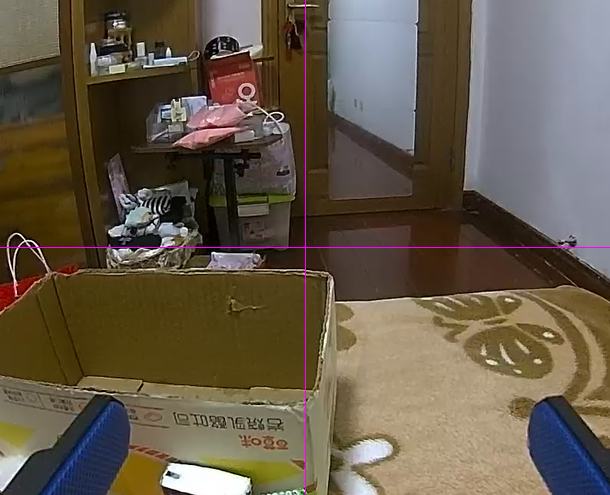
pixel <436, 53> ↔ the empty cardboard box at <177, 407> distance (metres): 2.04
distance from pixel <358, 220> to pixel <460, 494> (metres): 1.90
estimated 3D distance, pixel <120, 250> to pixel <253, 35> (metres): 1.04
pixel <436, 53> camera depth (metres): 1.91
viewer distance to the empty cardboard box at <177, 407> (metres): 0.22
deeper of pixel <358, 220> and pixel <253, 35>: pixel <358, 220>
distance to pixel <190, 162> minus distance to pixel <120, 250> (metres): 0.30
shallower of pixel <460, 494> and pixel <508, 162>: pixel <460, 494>
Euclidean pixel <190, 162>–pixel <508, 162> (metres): 1.27
